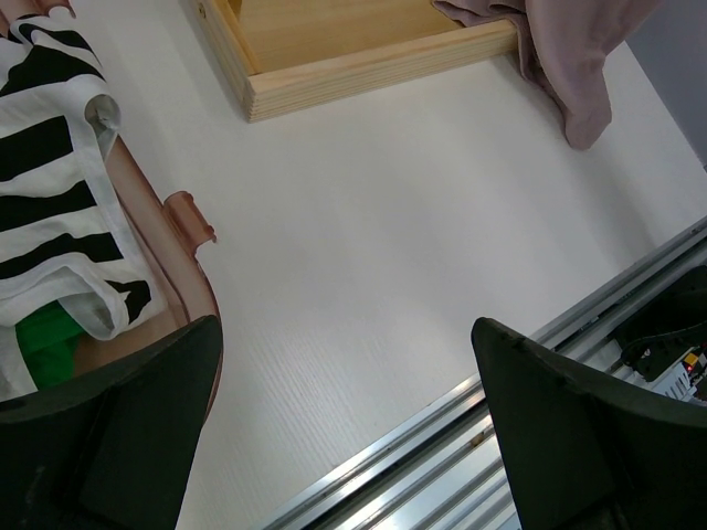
> How much distance separates the camera from pixel (172, 319)? Roughly is fine.
about 325 mm
> Pixel (340, 322) and pixel (21, 84): which one is nearer to the camera?
pixel (21, 84)
> Work out how far pixel (562, 23) is from the camera's viewpoint. Roughly is fine.
about 488 mm
> What's the distance to pixel (88, 39) from the camera position? Roughly is fine.
about 390 mm
> Estimate the camera's range to pixel (66, 387). Roughly is fine.
about 85 mm
> What's the range from the camera to pixel (561, 496)? Roughly is fine.
about 86 mm
> what is distance between pixel (88, 39) and pixel (21, 84)
Roughly is fine.
about 214 mm
